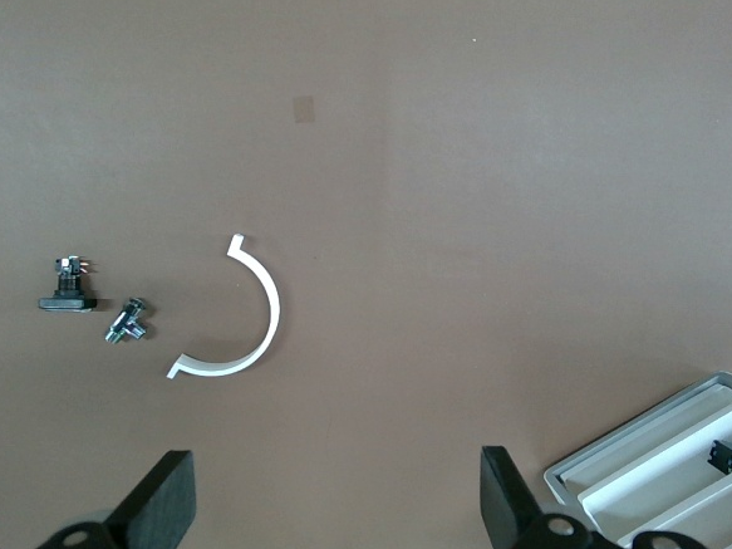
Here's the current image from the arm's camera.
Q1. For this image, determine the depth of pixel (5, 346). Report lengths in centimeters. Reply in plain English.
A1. The depth of pixel (5, 346) is 59.7 centimeters.

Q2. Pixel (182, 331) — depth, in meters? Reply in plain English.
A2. The camera is separated from pixel (182, 331) by 0.606 meters.

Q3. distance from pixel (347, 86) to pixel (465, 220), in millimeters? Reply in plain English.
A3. The distance of pixel (347, 86) from pixel (465, 220) is about 215 millimeters.

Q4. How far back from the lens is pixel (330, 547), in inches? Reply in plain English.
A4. The range from the camera to pixel (330, 547) is 26.0 inches.

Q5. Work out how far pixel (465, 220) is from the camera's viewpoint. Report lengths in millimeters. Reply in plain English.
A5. Pixel (465, 220) is at a depth of 604 millimeters.

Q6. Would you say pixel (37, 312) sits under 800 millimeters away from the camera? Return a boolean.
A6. true

